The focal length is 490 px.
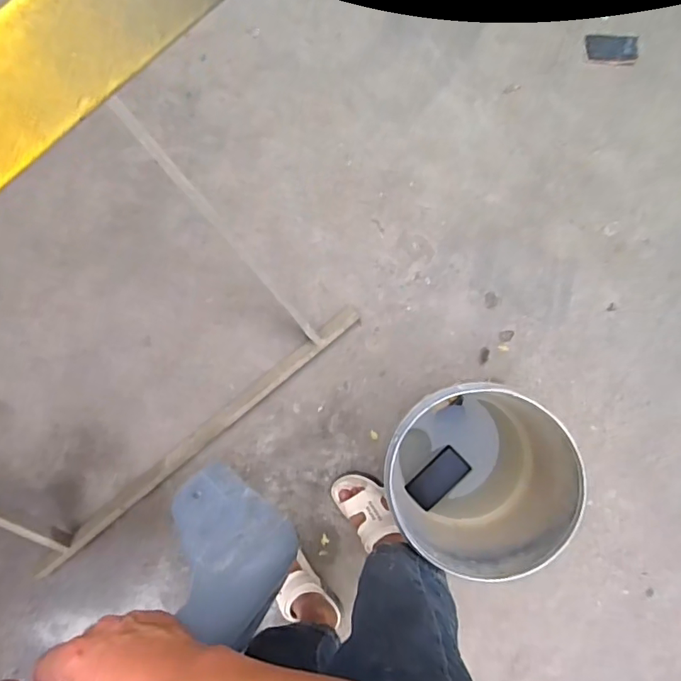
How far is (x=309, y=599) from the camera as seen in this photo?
102.1cm

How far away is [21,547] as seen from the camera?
116.7 centimetres

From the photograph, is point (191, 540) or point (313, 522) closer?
point (191, 540)

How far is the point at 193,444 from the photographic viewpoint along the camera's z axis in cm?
114.6

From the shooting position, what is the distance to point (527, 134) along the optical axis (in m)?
1.15

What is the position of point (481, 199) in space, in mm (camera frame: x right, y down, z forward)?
(330, -328, 1133)

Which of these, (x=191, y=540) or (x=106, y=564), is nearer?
(x=191, y=540)

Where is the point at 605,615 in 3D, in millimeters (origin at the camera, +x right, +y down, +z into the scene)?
(569, 592, 1045)

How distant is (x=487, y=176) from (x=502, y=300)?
296 millimetres

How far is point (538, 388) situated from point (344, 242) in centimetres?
55.3

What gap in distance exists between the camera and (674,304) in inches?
41.64

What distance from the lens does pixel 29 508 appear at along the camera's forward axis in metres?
1.17

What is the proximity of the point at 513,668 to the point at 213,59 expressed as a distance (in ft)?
5.26

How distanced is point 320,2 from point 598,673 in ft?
5.49

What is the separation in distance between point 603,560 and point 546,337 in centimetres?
49.7

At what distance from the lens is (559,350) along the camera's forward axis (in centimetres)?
109.1

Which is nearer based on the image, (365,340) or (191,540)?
(191,540)

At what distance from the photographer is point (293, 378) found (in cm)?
114.3

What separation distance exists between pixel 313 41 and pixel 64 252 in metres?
0.81

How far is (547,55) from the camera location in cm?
114.9

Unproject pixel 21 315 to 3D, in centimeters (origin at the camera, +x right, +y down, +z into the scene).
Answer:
(-78.6, -6.3, 119.8)
